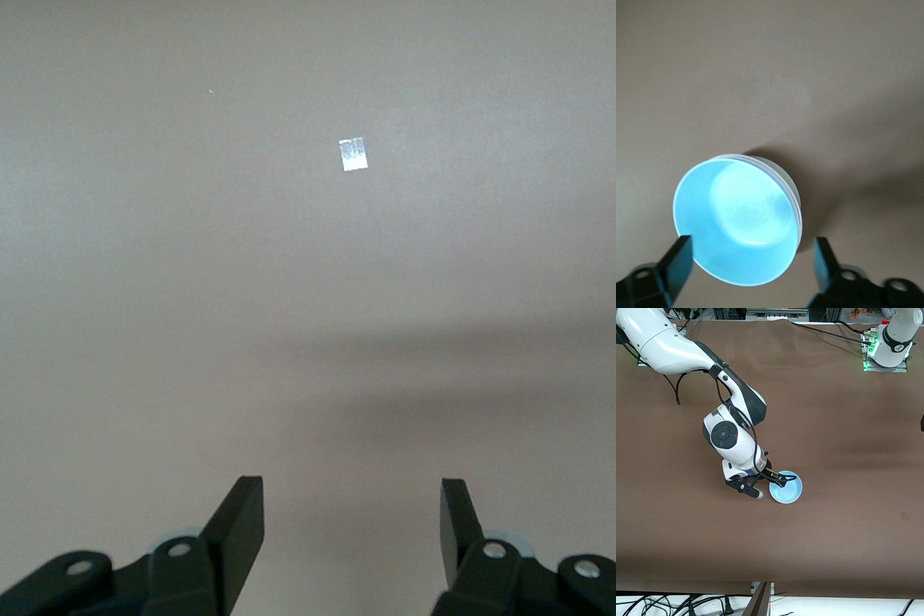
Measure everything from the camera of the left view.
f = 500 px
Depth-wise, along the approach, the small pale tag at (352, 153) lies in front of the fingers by 35.1 cm.
